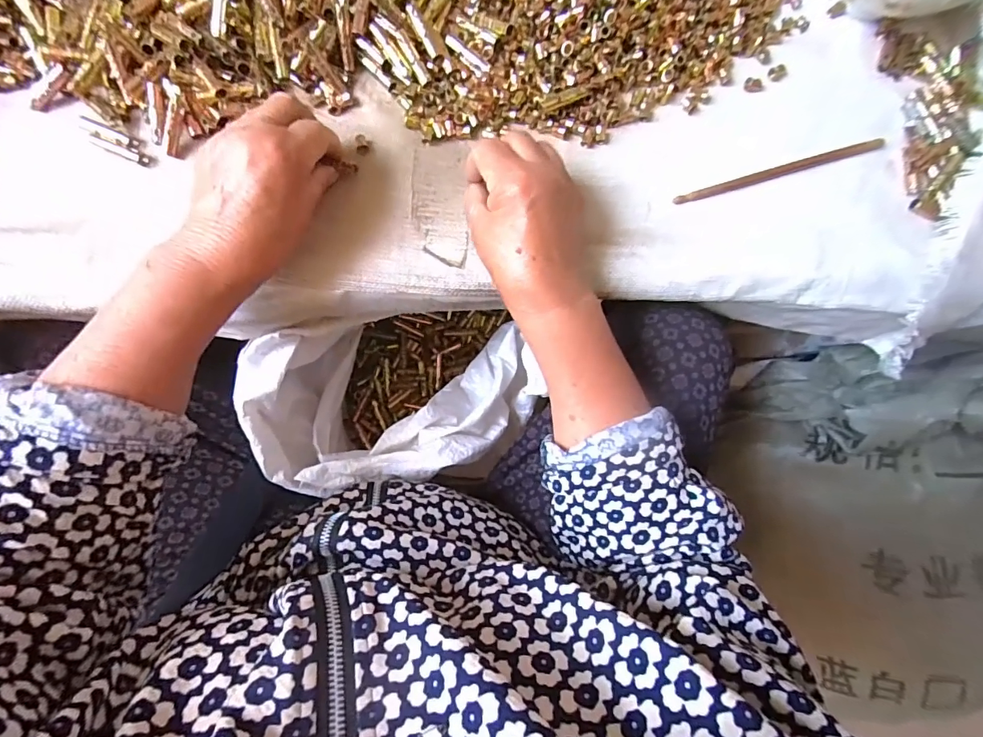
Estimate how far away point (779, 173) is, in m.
0.35
